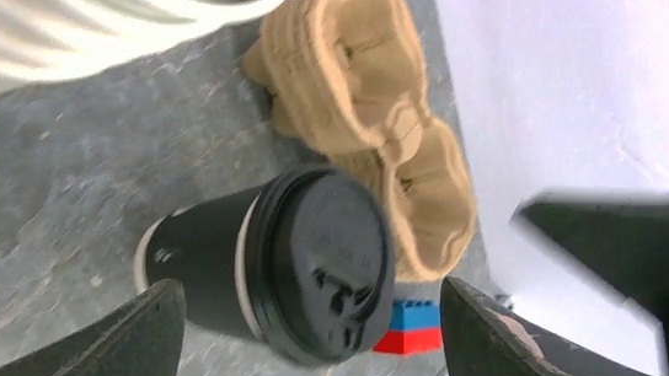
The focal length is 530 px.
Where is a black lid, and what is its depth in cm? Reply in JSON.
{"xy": [328, 273], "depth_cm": 22.0}
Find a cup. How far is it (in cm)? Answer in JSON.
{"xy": [277, 254], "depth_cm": 20.6}
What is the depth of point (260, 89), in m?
0.363
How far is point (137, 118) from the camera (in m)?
0.289
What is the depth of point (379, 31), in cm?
35.4
